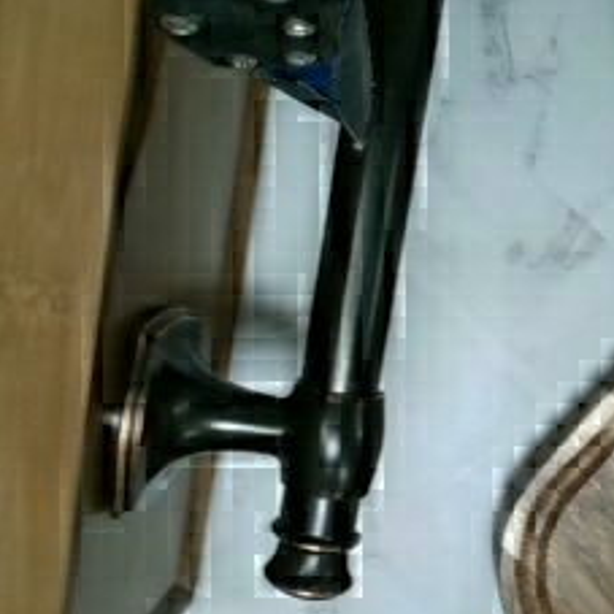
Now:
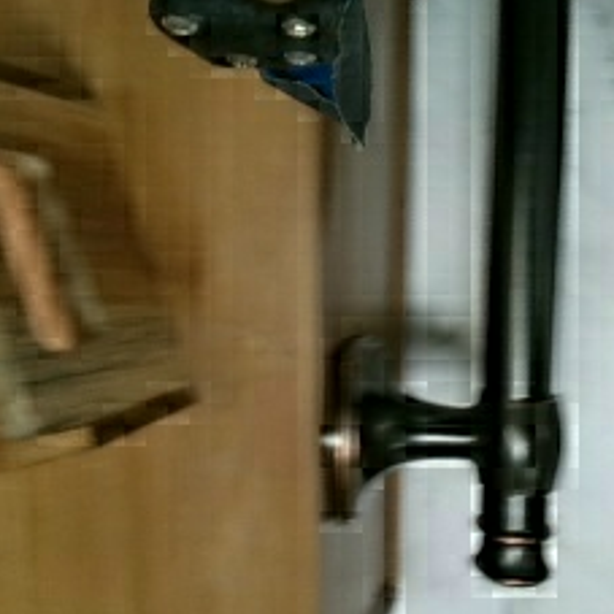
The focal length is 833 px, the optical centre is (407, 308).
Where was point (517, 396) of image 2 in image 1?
[339, 389]
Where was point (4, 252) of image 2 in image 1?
out of view
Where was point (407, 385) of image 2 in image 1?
[232, 369]
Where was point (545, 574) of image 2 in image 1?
[346, 587]
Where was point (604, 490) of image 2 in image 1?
[427, 500]
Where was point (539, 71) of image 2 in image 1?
[402, 37]
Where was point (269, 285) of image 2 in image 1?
[49, 226]
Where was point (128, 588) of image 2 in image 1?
out of view
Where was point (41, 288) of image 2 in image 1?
out of view
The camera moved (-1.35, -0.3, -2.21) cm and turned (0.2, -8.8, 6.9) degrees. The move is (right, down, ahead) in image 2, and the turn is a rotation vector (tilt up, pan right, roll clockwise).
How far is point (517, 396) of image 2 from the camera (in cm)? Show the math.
In image 1: (339, 389)
Lens distortion: small
Without the rotation = (339, 389) rotated by (-0.2, 8.8, -6.9) degrees = (477, 392)
Shift in x = 477 − 517 = -40 px
Pixels from centre = 477 − 407 = 70 px
Depth = (focal length × move right − pixels from centre × move ahead) ÷ shift = (833 × (-1.35) − 70 × (-2.21)) ÷ (-40) = (-1124.55 − (-154.7)) ÷ (-40) = -969.85 ÷ (-40) = 24.2 cm
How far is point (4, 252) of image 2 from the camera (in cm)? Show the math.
In image 1: out of view, so can't triangulate
Depth ≈ 15.4 cm
